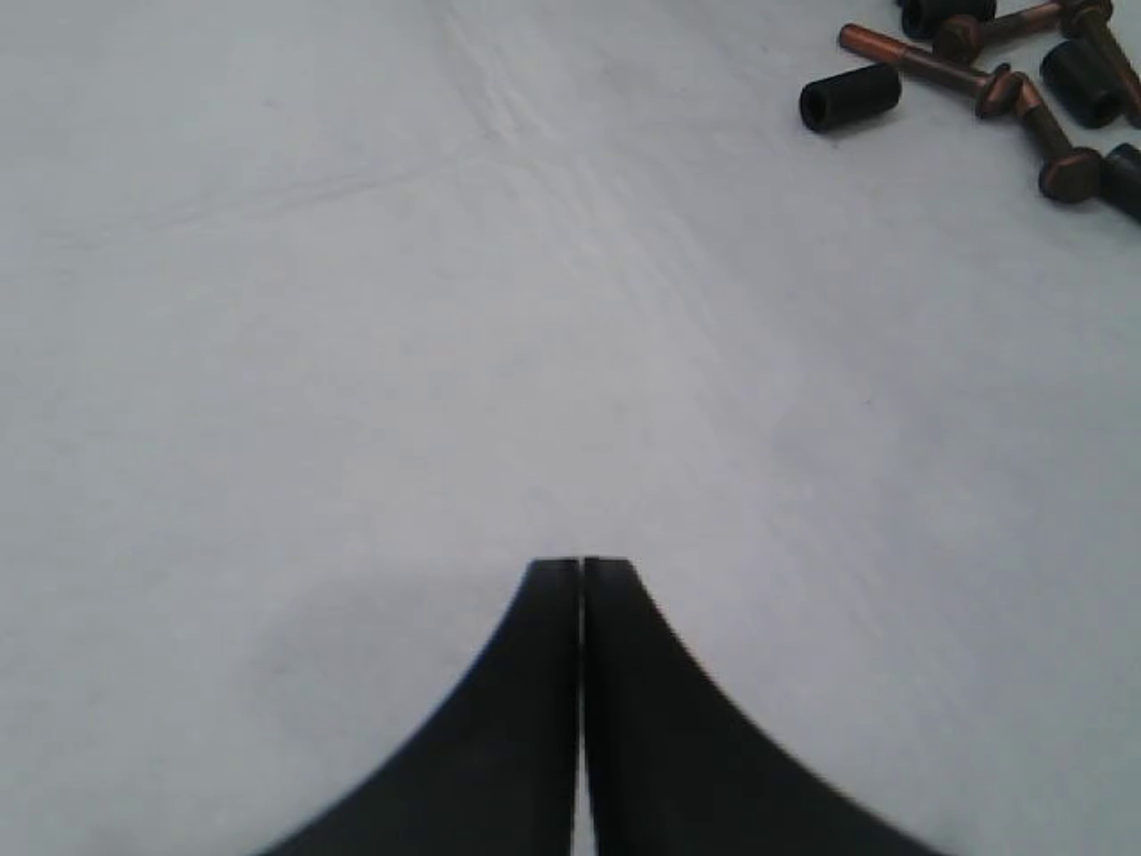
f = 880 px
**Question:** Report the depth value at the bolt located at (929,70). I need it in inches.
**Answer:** Roughly 14.0in.

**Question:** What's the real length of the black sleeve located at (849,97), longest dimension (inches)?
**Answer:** close to 1.5in

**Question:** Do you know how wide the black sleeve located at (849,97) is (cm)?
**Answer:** My estimate is 1.9cm.

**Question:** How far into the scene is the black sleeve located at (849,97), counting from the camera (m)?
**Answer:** It's roughly 0.330m from the lens.

